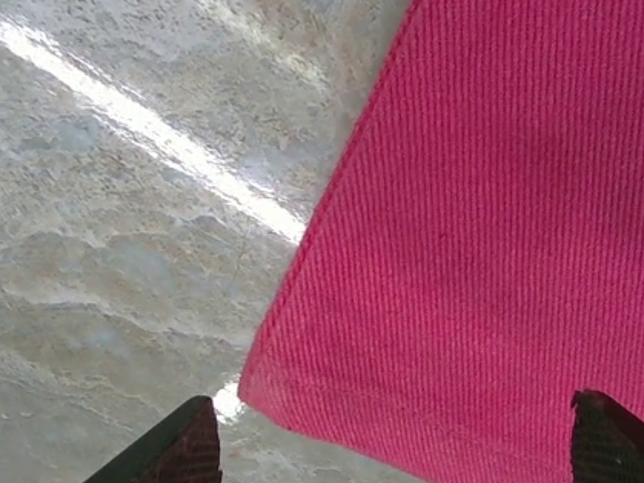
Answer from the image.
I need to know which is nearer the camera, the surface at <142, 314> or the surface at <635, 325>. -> the surface at <635, 325>
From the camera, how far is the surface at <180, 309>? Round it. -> 0.15 meters
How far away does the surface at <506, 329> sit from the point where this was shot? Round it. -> 0.13 meters
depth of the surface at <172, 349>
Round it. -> 0.16 meters
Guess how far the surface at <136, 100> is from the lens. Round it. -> 0.13 meters
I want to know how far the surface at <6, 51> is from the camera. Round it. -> 0.13 meters
